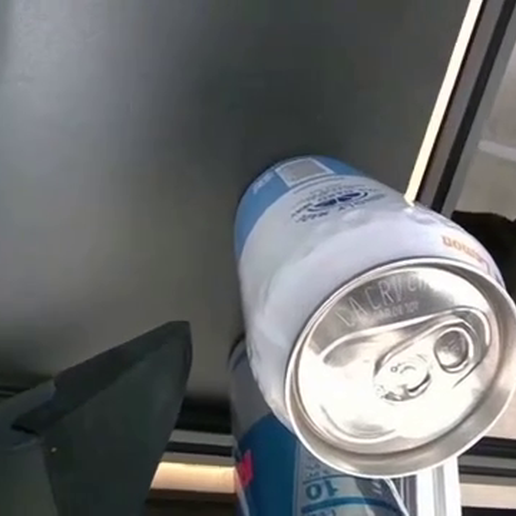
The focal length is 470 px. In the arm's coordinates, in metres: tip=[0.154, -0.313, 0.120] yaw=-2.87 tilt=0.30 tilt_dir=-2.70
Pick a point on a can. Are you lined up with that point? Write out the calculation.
Can: at (383, 320)
Where the gripper would land: (358, 342)
Error right in the image ≈ 0.001 m
Error up in the image ≈ 0.009 m
Image right, in the arm's axes = (cos(yaw), sin(yaw)) = (cos(-2.87), sin(-2.87)) = (-0.963, -0.268)
Image up, in the arm's axes = (-sin(yaw), cos(yaw)) = (0.268, -0.963)
Move = error right × image right + error up × image up = 0.001 × (-0.963, -0.268) + 0.009 × (0.268, -0.963) = (0.001, -0.009) m
Target = tip + move = (0.154, -0.313) + (0.001, -0.009) = (0.155, -0.322) m
Distance to move = √(0.001² + (-0.009)²) = 0.009 m
Lined up (within 0.02 m)? 0.009 < 0.02, so yes
